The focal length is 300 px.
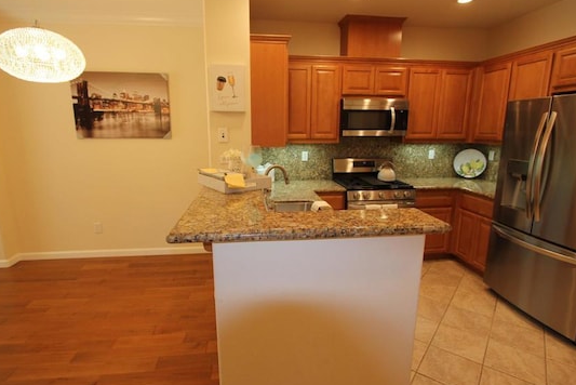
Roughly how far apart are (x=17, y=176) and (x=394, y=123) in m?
4.21

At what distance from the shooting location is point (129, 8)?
2999 millimetres

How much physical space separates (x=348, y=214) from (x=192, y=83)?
9.23 feet

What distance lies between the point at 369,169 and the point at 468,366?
222 cm

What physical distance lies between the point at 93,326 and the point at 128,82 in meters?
2.43

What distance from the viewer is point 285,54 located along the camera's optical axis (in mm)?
2842

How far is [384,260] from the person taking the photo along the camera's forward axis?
1222 millimetres

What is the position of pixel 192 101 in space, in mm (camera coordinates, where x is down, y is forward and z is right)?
(-1029, 3428, -1078)

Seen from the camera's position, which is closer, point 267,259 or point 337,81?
point 267,259

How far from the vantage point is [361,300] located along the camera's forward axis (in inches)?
48.9

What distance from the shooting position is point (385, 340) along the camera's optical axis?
129 cm

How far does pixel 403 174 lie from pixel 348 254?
2943 millimetres

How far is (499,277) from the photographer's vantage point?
9.03ft

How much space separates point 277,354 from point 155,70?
321cm

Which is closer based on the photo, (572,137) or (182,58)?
(572,137)

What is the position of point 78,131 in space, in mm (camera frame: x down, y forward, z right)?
(-670, 3317, -2312)

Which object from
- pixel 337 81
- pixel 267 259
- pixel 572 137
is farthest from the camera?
pixel 337 81

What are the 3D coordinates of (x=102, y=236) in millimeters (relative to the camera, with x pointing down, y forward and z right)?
(525, 3574, -2219)

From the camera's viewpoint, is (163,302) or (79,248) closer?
(163,302)

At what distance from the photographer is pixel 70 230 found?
3.52 m

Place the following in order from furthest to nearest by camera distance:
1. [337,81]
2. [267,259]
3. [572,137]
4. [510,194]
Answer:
[337,81]
[510,194]
[572,137]
[267,259]

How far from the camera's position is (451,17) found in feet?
10.9

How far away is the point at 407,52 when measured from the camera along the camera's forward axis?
3.65 metres
